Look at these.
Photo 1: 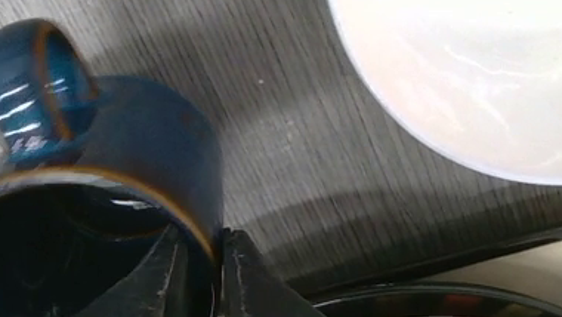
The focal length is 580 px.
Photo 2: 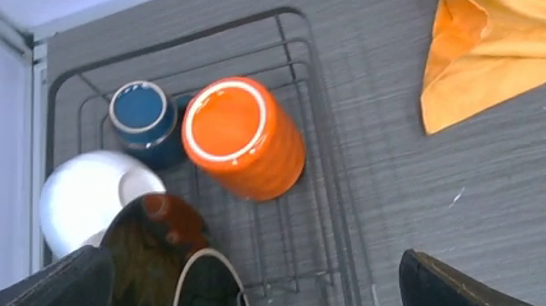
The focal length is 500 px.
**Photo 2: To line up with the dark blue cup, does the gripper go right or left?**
left

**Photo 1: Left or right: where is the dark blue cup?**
left

